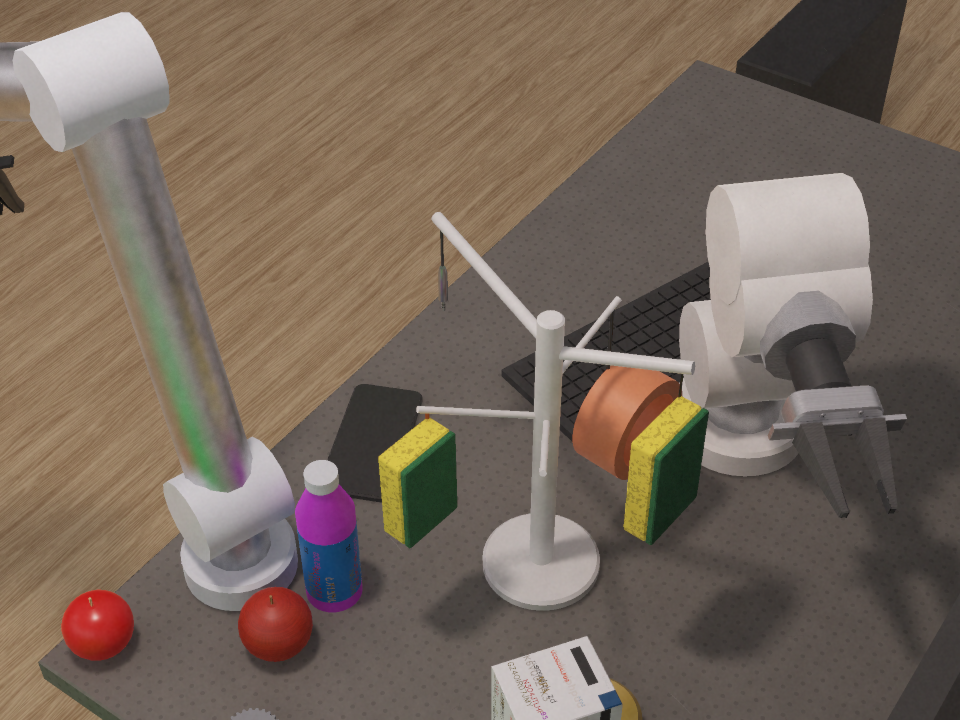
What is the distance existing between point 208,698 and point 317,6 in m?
2.46

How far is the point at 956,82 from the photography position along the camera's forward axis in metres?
3.23

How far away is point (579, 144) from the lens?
120.55 inches

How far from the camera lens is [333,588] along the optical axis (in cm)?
134.6

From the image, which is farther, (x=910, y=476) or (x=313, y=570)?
(x=910, y=476)

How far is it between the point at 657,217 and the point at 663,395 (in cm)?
49.4

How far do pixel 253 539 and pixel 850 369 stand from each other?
686 mm

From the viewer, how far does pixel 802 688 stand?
1309mm

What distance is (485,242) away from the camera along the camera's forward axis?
2.83 m

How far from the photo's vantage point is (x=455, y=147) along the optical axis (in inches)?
120.30

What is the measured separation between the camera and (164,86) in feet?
3.71

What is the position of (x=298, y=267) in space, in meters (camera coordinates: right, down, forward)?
(-0.345, -0.176, 2.776)

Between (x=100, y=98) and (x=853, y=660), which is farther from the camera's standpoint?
(x=853, y=660)

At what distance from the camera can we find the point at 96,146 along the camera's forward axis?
3.710 feet

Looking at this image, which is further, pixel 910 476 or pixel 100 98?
pixel 910 476

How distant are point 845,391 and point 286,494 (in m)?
0.50

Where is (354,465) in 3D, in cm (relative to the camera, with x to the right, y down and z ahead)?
(-12.8, 10.8, 149.4)
